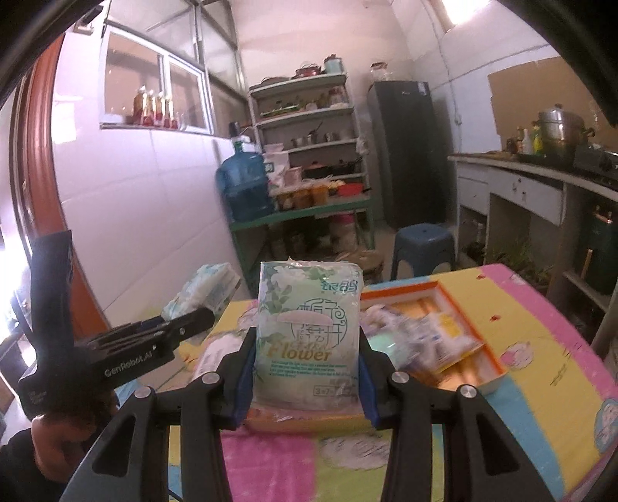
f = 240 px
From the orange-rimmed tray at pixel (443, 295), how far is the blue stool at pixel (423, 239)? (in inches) 29.5
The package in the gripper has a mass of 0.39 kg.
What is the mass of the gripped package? 0.39 kg
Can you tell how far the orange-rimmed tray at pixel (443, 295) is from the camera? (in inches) 14.0
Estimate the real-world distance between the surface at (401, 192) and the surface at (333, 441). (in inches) 87.5
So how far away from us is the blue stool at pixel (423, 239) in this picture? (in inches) 39.8
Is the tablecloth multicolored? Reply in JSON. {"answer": true}
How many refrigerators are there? One refrigerator.
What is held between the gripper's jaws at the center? It is a white plastic package with green leaf print and the word "Flower" on it.
